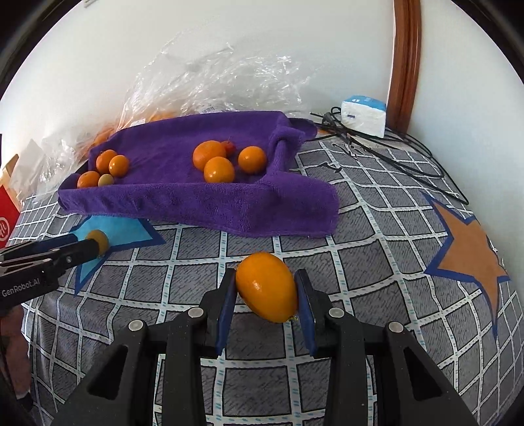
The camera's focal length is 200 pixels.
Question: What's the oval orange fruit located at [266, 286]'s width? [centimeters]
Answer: 2.9 centimeters

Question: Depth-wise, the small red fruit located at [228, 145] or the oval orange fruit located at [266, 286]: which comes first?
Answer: the oval orange fruit

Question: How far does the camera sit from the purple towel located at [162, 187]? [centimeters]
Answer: 15.7 centimeters

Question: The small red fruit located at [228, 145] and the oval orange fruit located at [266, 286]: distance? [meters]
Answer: 0.192 meters

